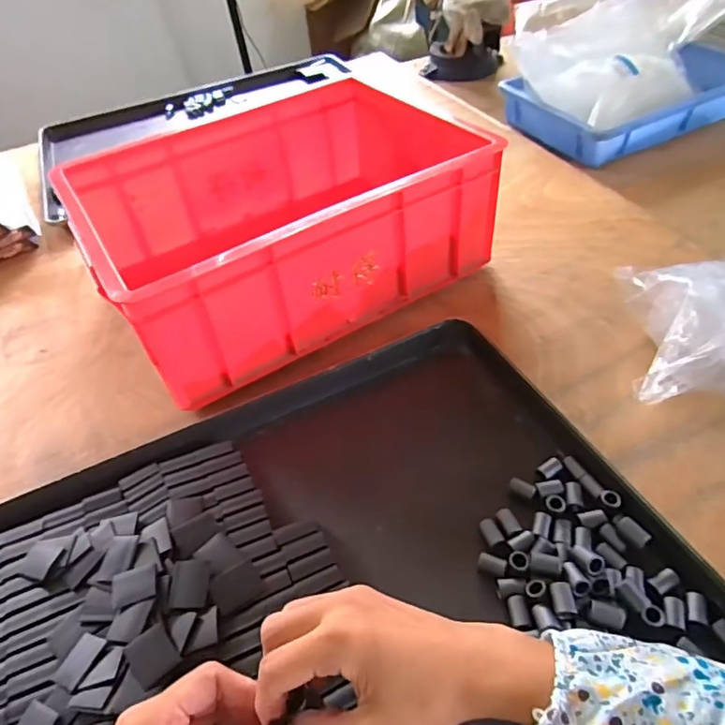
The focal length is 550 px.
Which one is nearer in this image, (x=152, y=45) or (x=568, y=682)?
(x=568, y=682)

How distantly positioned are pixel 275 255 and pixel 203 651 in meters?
0.307

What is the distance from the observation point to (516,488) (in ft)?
1.429

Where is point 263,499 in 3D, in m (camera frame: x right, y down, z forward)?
(-0.080, 0.111, 0.449)

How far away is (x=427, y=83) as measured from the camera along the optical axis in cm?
104.8

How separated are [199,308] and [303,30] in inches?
96.91

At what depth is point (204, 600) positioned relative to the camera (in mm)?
387

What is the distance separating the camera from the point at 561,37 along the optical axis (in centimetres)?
87.7

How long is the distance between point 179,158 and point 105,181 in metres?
0.088

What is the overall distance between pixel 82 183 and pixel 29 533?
14.73 inches

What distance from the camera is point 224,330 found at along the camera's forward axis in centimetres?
49.9

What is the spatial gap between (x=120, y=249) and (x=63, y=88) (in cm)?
217.8

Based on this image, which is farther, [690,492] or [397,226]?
[397,226]

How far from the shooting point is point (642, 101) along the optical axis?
808mm

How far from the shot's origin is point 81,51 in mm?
2276

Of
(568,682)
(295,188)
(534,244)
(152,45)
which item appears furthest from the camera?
(152,45)

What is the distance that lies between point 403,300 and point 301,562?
299 millimetres

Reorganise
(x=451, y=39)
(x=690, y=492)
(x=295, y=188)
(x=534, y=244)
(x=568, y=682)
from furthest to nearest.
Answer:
(x=451, y=39), (x=295, y=188), (x=534, y=244), (x=690, y=492), (x=568, y=682)

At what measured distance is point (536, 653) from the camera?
285 mm

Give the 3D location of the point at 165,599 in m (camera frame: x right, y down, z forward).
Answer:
(-0.138, 0.165, 0.388)

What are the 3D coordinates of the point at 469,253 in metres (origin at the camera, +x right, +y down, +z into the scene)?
(0.119, -0.121, 0.617)

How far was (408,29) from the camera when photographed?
2051 millimetres
